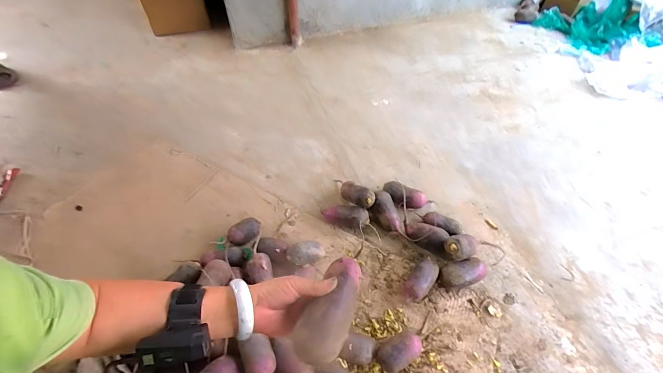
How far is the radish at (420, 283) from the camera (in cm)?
74.4
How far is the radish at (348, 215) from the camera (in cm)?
86.9
